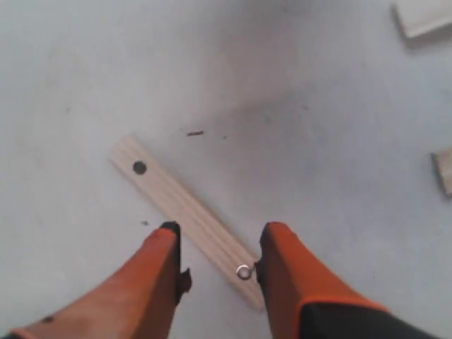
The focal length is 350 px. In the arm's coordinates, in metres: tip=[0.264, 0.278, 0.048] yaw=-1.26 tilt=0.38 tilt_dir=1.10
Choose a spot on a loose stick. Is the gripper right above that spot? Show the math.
Loose stick: at (186, 212)
Where the gripper would land: (253, 208)
Offset right in the picture ≈ -0.035 m
Offset up in the picture ≈ -0.004 m
Picture right, in the arm's axes = (cos(yaw), sin(yaw)) = (cos(-1.26), sin(-1.26)) = (0.306, -0.952)
Picture up, in the arm's axes = (-sin(yaw), cos(yaw)) = (0.952, 0.306)
Move = offset right × picture right + offset up × picture up = -0.035 × (0.306, -0.952) + (-0.004) × (0.952, 0.306) = (-0.015, 0.032) m
Goal = tip + move = (0.264, 0.278) + (-0.015, 0.032) = (0.249, 0.310) m
Distance to move = √((-0.015)² + 0.032²) = 0.035 m
Lined up (within 0.02 m)? 0.035 ≥ 0.02, so no
